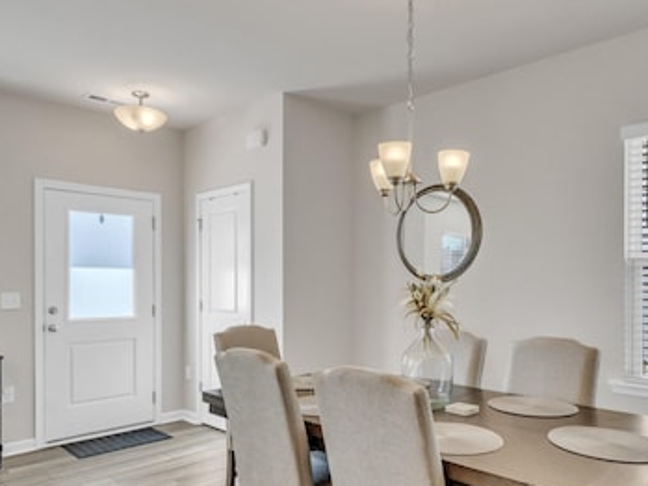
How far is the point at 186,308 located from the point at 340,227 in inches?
67.4

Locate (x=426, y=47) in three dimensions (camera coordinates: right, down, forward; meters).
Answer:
(0.61, -1.16, 3.34)

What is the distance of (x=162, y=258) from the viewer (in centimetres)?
496

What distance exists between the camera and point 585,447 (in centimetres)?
174

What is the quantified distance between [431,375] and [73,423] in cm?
330

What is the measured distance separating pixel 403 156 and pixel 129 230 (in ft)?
10.6

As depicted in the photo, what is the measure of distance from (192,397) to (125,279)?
123 cm

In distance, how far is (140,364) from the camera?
4.76m

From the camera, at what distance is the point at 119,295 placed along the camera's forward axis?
4.69 meters

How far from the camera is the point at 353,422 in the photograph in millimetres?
1668

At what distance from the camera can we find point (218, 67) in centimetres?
368

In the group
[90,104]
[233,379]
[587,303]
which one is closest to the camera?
[233,379]

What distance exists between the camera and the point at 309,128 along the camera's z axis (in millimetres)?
4290

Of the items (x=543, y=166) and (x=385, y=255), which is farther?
(x=385, y=255)

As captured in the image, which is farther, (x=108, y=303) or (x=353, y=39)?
(x=108, y=303)

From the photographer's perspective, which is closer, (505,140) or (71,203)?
(505,140)

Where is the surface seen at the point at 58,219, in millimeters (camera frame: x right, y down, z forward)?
(-2100, -172, 4359)

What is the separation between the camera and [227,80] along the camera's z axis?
12.8 feet

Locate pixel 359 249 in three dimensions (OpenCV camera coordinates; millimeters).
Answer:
(290, 64, 4481)

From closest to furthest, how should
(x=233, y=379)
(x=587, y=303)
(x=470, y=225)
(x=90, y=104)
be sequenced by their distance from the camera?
(x=233, y=379)
(x=587, y=303)
(x=470, y=225)
(x=90, y=104)

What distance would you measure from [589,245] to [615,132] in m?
0.66

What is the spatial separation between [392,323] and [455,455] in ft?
8.33

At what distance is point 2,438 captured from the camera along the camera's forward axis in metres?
3.99
